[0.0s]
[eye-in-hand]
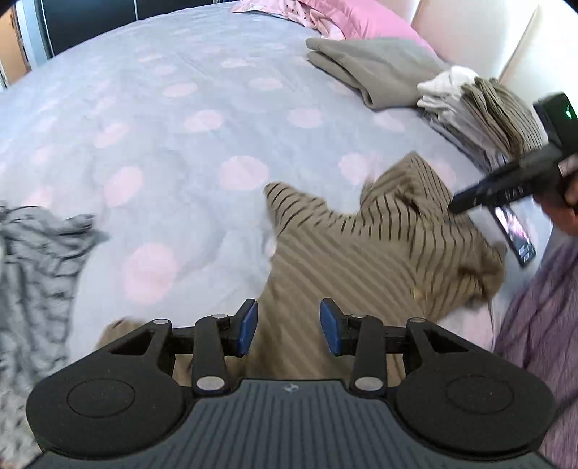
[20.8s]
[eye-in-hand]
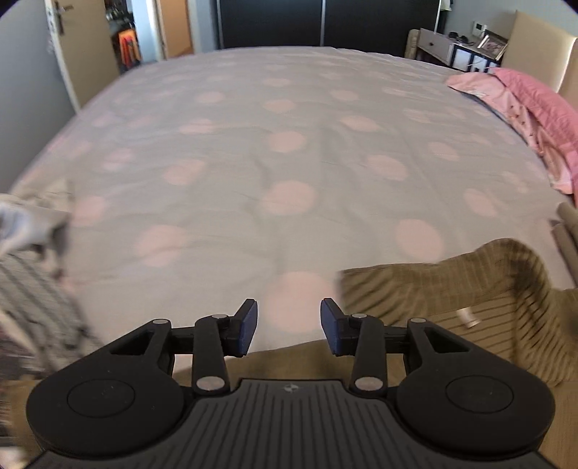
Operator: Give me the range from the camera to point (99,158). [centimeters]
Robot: 41.0 cm.
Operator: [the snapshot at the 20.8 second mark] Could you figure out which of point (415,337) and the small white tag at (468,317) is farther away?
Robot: The small white tag at (468,317).
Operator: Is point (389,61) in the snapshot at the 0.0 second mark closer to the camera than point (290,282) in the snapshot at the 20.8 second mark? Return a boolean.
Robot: False
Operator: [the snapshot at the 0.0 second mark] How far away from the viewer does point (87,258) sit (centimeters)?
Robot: 25.2 cm.
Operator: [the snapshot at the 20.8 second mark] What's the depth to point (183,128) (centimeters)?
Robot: 45.1 cm.
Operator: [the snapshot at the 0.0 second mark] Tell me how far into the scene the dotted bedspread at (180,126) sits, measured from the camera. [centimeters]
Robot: 38.2 cm.
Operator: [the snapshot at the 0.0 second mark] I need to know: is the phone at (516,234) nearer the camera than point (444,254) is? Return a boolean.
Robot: False
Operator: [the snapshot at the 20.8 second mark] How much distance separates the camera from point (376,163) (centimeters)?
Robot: 39.3 cm.
